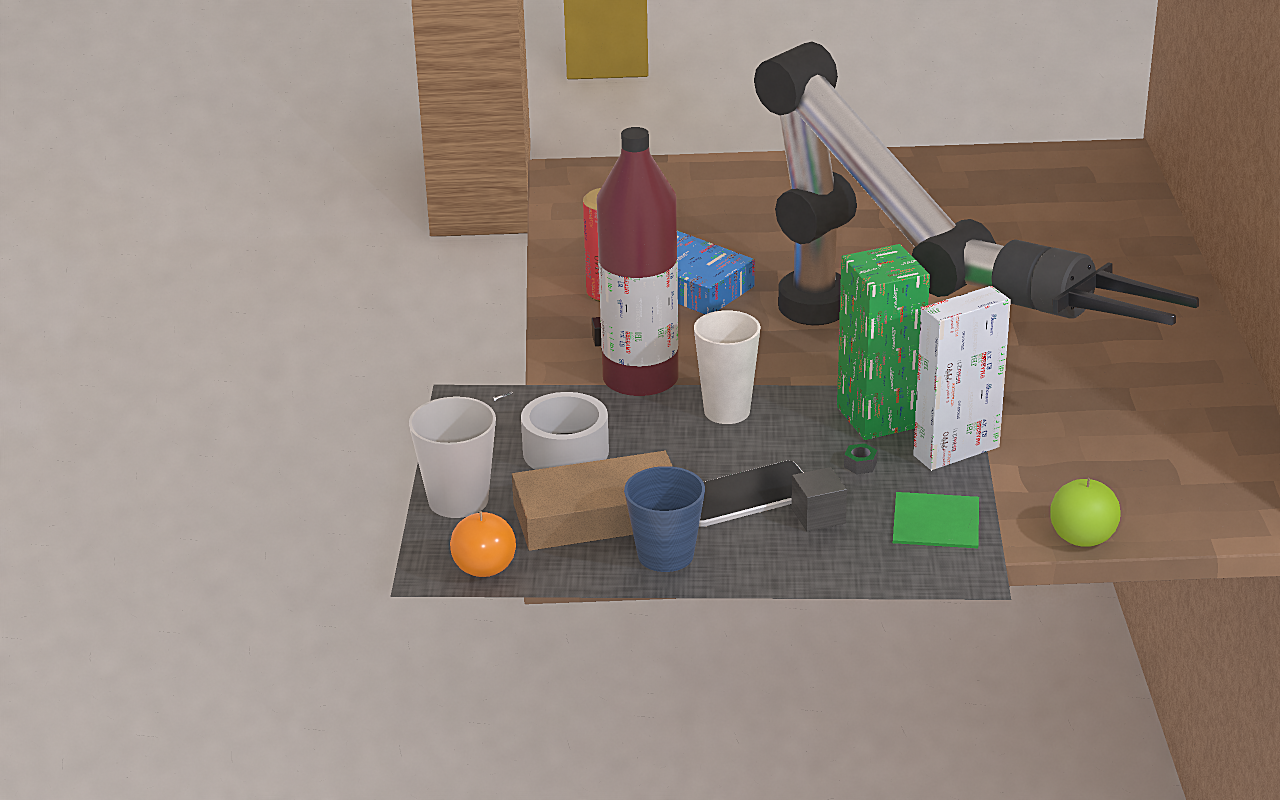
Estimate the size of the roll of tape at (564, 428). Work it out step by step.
True size ≈ 9.3 cm
Endpoints: (522, 434), (607, 422)
Size in the image = √((607 - 522)² + (434 - 422)²) = 86 px
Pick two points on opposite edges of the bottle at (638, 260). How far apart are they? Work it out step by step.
True size ≈ 8.5 cm
Endpoints: (599, 262), (676, 260)
Size in the image = √((676 - 599)² + (262 - 260)²) = 77 px
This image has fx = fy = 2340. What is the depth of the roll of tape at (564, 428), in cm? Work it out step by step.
Distance from the camera = focal length × true size / size in the image = 2340 × 9.3 / 86 = 253.0 cm
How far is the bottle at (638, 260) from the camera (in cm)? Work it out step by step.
Distance from the camera = focal length × true size / size in the image = 2340 × 8.5 / 77 = 258.3 cm
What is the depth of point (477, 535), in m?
2.35
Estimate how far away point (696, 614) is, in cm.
345.1
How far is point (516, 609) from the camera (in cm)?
347.0
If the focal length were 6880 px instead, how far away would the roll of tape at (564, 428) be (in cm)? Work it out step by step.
Distance from the camera = focal length × true size / size in the image = 6880 × 9.3 / 86 = 744.0 cm
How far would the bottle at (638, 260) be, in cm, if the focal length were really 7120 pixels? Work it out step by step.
Distance from the camera = focal length × true size / size in the image = 7120 × 8.5 / 77 = 786.0 cm
